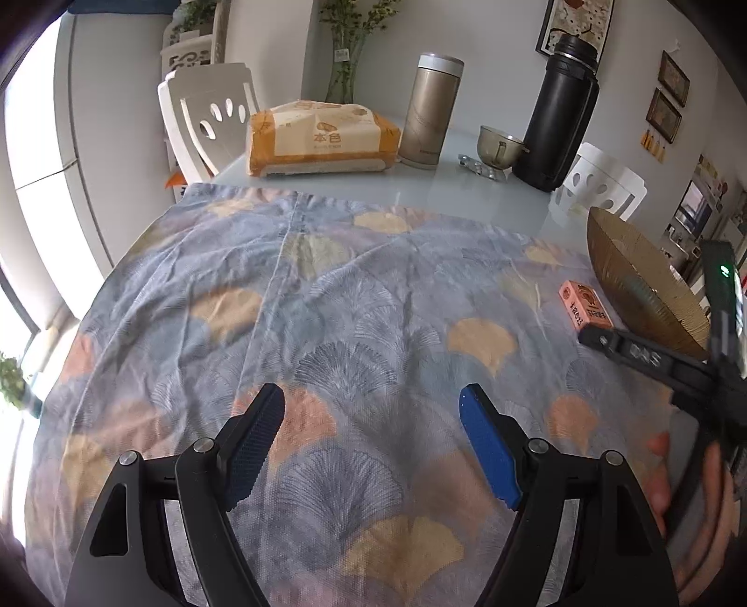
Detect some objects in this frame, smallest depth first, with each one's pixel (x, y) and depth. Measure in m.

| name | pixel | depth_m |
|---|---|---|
| patterned tablecloth | [371, 321] | 0.185 |
| orange tissue pack | [582, 304] | 0.216 |
| orange tissue pack | [300, 136] | 0.292 |
| beige tumbler | [436, 83] | 0.314 |
| white chair | [206, 110] | 0.394 |

